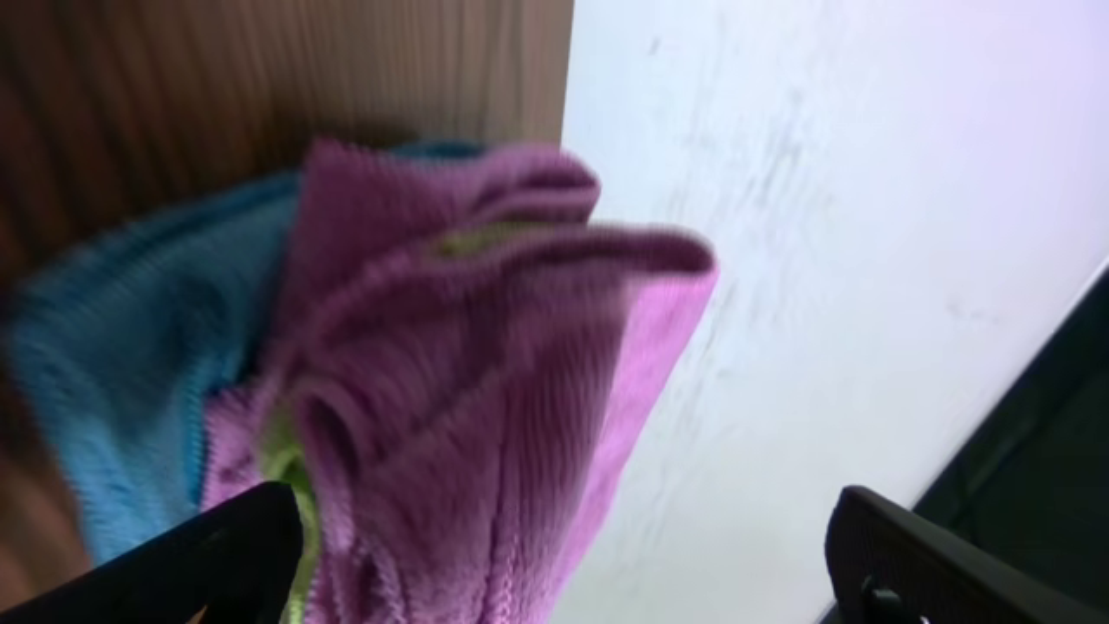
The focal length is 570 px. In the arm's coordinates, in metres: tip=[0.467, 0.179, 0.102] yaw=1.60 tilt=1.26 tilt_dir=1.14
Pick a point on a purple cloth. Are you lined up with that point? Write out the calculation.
Purple cloth: at (468, 371)
Spot straight below the gripper: (123, 352)
Gap right in the picture ≈ 0.028 m
Gap up in the picture ≈ -0.013 m
Picture right, in the arm's axes = (cos(yaw), sin(yaw)) = (cos(1.60), sin(1.60)) = (-0.029, 1.000)
Picture up, in the arm's axes = (-sin(yaw), cos(yaw)) = (-1.000, -0.029)
Move = gap right × picture right + gap up × picture up = 0.028 × (-0.029, 1.000) + (-0.013) × (-1.000, -0.029) = (0.012, 0.028) m
Target = tip + move = (0.467, 0.179) + (0.012, 0.028) = (0.479, 0.207) m
Distance to move = √(0.012² + 0.028²) = 0.030 m
Lined up (within 0.02 m)? 0.030 ≥ 0.02, so no
